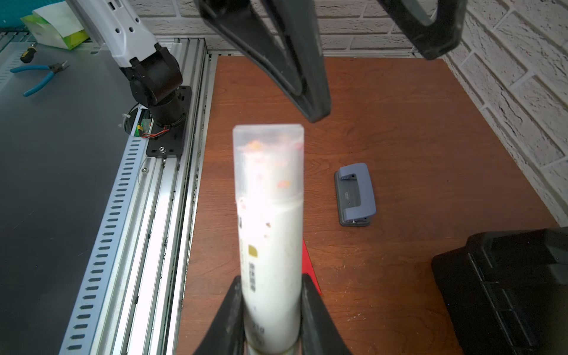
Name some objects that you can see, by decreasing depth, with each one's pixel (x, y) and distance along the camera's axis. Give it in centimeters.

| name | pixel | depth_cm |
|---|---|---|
| blue pliers | [54, 69] | 53.2 |
| gray hole punch | [356, 205] | 37.1 |

